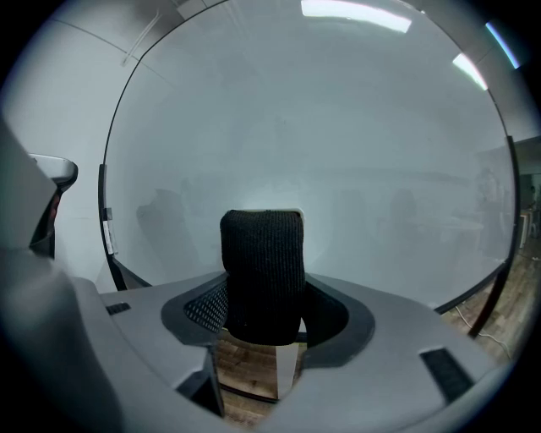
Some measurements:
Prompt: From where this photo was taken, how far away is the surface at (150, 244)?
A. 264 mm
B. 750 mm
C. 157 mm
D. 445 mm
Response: C.

